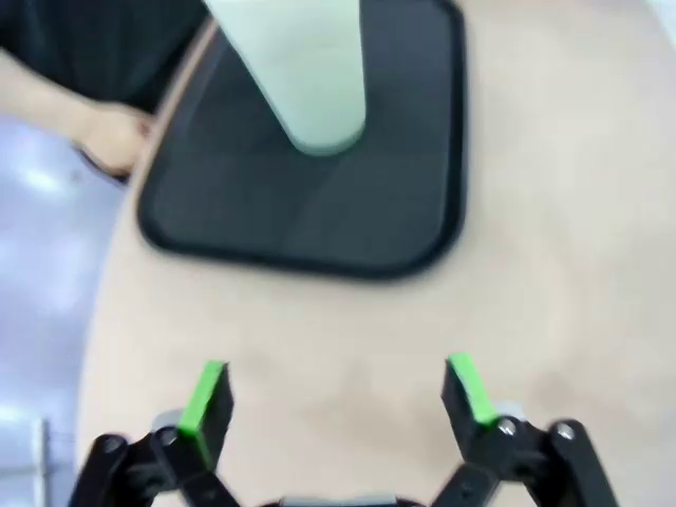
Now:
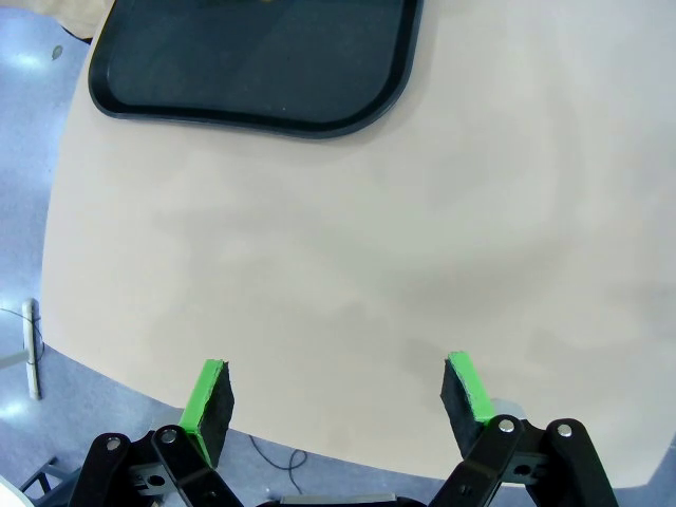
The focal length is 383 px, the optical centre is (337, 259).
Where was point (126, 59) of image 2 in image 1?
[172, 197]
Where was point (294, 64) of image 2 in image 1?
[341, 212]
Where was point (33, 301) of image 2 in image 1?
[44, 419]
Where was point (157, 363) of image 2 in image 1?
hidden
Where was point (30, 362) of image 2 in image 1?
[37, 475]
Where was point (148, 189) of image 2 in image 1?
[198, 329]
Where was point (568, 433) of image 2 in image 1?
on the gripper
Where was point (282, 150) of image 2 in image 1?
[335, 295]
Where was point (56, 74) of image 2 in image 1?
[74, 197]
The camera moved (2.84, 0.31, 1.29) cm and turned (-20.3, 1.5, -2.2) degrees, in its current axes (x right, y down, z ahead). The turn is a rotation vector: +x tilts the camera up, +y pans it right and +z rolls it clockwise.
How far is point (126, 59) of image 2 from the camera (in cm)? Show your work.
In image 1: (172, 197)
Lens distortion: too large to triangulate
Depth by eye ≈ 25.5 cm
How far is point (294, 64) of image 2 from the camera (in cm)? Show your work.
In image 1: (341, 212)
Lens distortion: too large to triangulate
Depth by eye ≈ 23.7 cm
